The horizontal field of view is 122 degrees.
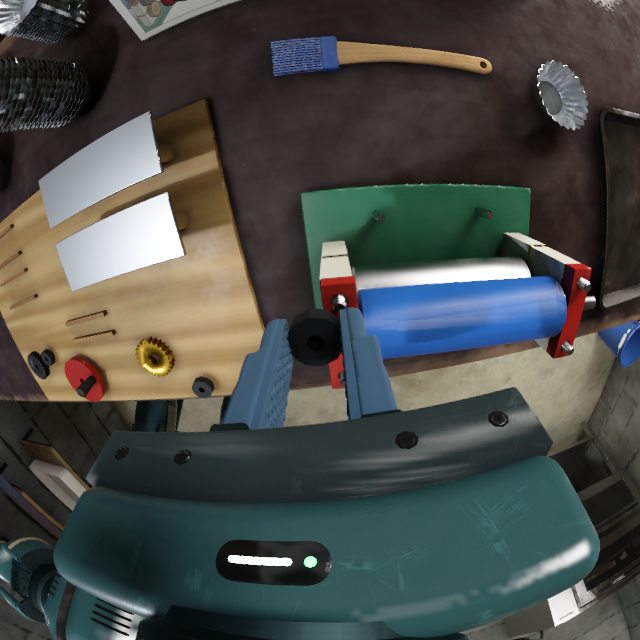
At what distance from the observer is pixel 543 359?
4.466 feet

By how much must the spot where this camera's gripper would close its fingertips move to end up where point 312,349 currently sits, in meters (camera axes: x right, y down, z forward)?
(-0.002, 0.009, -0.007)

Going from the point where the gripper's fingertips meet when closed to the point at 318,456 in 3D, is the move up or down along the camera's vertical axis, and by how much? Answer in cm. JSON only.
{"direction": "down", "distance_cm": 2.2}

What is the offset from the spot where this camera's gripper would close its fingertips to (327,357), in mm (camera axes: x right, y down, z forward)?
(6, 13, -6)

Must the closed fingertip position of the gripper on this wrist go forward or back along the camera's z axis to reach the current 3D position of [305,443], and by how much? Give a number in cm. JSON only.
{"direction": "back", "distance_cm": 9.2}

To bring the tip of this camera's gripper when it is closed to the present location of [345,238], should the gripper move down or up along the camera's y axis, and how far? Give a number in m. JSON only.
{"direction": "up", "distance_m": 0.079}

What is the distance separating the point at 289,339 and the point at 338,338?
0.023 meters

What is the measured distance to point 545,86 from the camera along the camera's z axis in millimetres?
186

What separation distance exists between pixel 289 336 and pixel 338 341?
2.3 cm

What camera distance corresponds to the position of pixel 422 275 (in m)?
0.221

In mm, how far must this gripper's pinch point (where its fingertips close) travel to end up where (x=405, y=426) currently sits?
97

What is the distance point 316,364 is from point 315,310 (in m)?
0.027

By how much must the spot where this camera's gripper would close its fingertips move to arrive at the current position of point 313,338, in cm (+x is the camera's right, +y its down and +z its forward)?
(-0.1, 0.4, 0.3)

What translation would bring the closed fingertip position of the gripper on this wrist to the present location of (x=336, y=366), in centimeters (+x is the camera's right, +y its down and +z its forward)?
(1.3, 2.5, 4.2)

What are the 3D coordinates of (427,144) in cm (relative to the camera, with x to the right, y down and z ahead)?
(10.0, -16.3, 23.6)

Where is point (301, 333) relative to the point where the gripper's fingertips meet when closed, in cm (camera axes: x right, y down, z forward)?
(-0.7, 0.1, -1.2)

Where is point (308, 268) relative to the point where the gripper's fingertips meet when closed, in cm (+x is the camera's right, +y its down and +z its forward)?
(-0.9, -5.7, 14.4)

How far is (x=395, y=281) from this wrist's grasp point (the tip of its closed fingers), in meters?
0.098

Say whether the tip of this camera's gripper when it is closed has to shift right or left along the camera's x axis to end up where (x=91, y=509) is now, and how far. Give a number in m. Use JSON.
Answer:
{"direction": "left", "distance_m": 0.050}

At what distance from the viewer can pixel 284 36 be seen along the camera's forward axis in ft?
0.619
